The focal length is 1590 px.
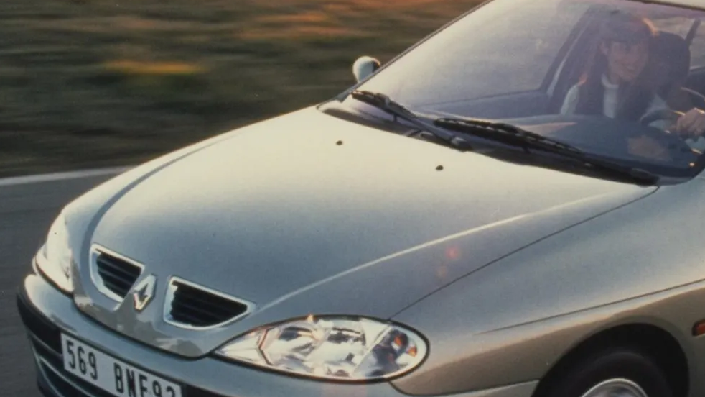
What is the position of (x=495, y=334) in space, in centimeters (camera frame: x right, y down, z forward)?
(36, 34, 400)

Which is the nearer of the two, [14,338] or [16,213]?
[14,338]

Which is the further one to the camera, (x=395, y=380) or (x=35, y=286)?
(x=35, y=286)

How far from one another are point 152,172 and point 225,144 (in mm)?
293

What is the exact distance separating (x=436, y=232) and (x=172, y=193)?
37.0 inches

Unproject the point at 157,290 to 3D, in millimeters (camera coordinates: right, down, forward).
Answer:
(-517, 246, 4270)

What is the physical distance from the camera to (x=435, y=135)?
5.18 meters

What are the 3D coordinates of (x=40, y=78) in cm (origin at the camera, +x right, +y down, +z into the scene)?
(-214, -82, 1117)

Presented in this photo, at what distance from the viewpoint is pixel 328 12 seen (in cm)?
1529

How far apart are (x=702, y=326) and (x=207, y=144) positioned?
1819 millimetres

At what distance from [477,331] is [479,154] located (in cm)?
107

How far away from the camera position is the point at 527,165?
15.8ft

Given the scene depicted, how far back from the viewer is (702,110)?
499 cm

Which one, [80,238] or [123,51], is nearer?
[80,238]

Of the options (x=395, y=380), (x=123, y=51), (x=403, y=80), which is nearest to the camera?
(x=395, y=380)

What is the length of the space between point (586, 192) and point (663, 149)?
45 centimetres

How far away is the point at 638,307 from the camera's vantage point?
168 inches

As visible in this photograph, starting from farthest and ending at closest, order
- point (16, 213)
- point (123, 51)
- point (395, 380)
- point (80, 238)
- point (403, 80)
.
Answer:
point (123, 51) → point (16, 213) → point (403, 80) → point (80, 238) → point (395, 380)

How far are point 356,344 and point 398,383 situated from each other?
149mm

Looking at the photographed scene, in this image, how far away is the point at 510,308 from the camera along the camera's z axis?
404 cm

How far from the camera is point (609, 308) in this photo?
13.8 feet

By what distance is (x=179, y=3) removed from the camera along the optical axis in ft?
47.4

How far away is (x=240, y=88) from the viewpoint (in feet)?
39.0
